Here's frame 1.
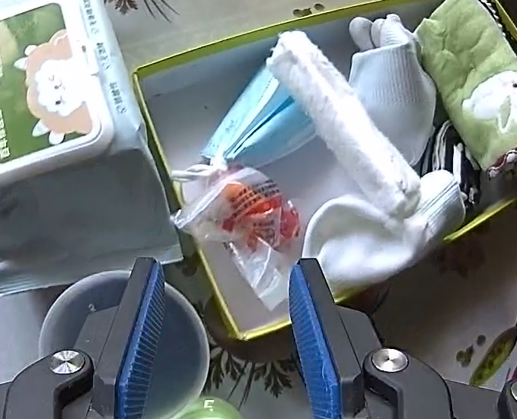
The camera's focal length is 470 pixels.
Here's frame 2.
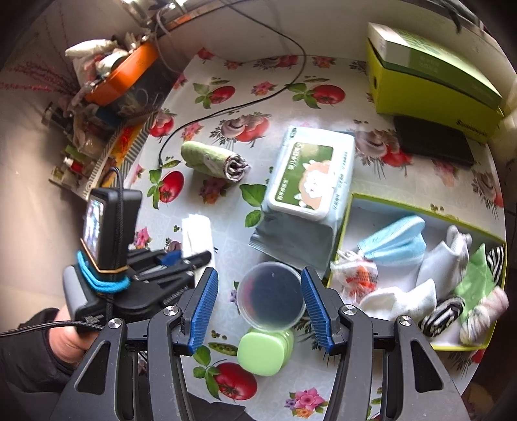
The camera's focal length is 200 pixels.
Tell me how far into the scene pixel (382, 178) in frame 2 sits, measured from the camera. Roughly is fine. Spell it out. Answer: Two hundred thirty-two millimetres.
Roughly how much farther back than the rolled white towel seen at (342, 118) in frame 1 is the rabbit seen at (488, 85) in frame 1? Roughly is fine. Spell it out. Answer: Thirty-four millimetres.
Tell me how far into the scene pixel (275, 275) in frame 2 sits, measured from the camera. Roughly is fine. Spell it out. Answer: One hundred eighty-seven millimetres.
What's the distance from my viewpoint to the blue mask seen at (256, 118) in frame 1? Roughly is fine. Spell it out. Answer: Two hundred forty-three millimetres.
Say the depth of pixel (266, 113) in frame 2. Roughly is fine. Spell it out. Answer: Three hundred thirty-five millimetres.
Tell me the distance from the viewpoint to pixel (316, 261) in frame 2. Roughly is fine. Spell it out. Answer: Two hundred three millimetres.
